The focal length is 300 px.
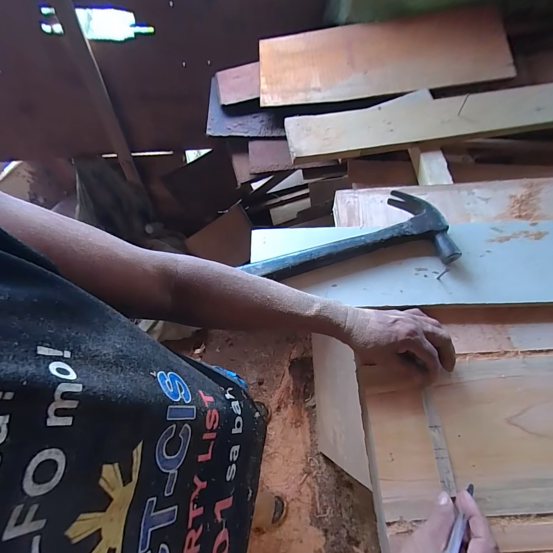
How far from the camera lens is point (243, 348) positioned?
4.203ft

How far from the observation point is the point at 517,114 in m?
0.631

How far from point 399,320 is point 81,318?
319mm

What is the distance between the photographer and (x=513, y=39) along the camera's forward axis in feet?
2.519

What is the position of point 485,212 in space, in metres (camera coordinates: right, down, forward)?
(0.352, -0.106, 0.501)

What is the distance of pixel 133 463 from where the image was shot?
19.3 cm

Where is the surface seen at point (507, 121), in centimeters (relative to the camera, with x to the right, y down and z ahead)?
(47.9, -31.7, 62.5)

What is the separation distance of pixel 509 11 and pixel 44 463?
1203 millimetres

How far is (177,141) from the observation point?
1085 millimetres

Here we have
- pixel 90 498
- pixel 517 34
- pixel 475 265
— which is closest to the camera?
pixel 90 498

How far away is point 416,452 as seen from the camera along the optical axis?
34.3cm

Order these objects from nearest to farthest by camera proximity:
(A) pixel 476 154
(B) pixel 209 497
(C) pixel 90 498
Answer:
(C) pixel 90 498 < (B) pixel 209 497 < (A) pixel 476 154

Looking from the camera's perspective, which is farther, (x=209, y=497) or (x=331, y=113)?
(x=331, y=113)

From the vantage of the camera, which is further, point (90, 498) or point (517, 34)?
point (517, 34)

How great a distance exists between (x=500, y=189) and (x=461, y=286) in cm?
22.2

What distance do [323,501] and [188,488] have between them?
107.2 cm

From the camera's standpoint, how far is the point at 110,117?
0.988m

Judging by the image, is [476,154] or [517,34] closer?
[476,154]

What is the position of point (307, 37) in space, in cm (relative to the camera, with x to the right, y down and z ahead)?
(8.4, -61.5, 81.7)

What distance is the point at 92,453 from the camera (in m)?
0.170

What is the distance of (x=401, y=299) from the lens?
0.417 metres

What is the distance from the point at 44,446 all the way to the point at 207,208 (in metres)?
1.193

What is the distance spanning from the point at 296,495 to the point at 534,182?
1.180 metres
